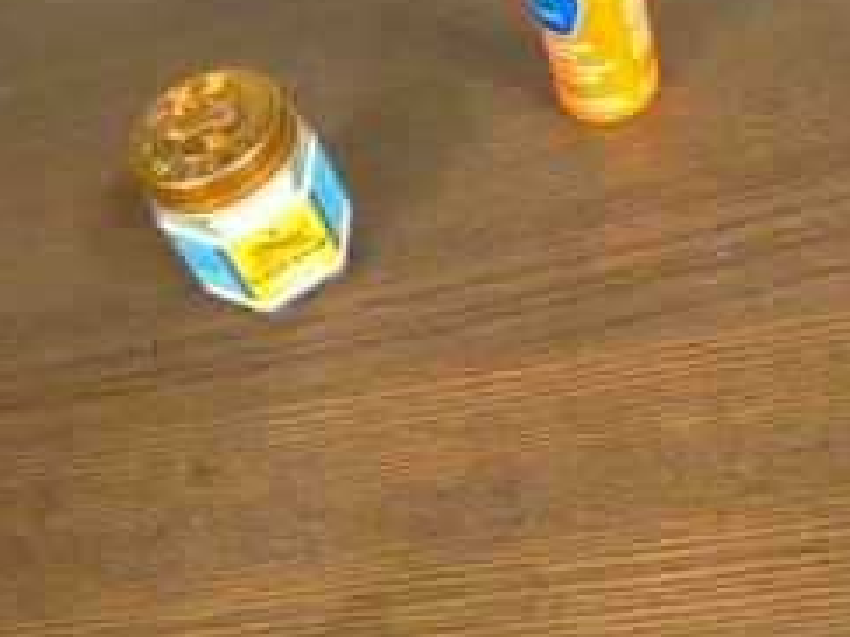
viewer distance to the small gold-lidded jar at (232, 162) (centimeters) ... 26.1
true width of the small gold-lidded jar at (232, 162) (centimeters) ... 4.2
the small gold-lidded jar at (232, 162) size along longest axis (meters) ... 0.059
